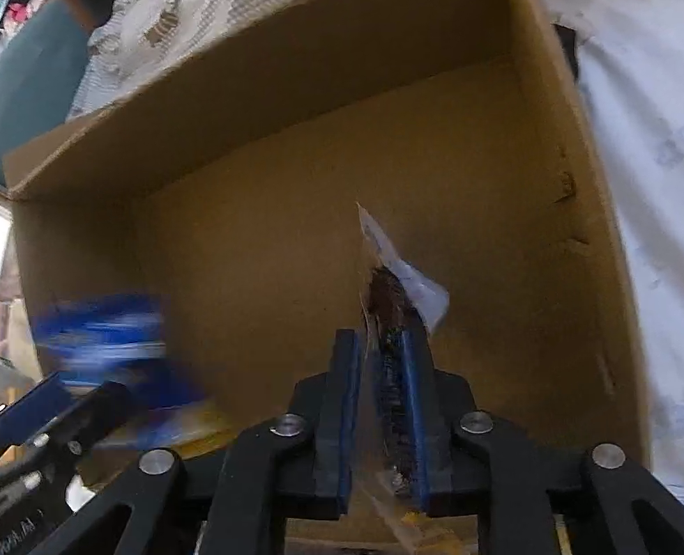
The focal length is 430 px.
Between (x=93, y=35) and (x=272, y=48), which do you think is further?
(x=93, y=35)

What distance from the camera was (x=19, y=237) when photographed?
0.201 metres

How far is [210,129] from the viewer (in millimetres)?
201

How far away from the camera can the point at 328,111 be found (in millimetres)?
216

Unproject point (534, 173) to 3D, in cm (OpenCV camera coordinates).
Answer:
(8.9, -4.7, 18.1)

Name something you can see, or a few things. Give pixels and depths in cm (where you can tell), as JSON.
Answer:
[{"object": "open cardboard box", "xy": [282, 63], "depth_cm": 15.2}, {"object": "brown snack packet", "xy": [394, 322]}]

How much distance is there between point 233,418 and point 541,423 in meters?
0.182

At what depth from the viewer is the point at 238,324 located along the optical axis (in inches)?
10.05

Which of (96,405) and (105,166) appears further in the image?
(105,166)

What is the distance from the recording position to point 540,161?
0.589ft

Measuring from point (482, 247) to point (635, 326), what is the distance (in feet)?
0.355

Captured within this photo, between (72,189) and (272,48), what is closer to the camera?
(272,48)

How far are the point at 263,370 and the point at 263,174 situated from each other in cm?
11.4

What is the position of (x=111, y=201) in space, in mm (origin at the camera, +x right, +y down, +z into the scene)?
(-160, -48, 264)

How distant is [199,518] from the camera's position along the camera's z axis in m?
0.068

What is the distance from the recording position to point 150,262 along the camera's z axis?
283 millimetres

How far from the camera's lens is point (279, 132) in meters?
0.230

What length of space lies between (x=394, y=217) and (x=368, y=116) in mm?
54
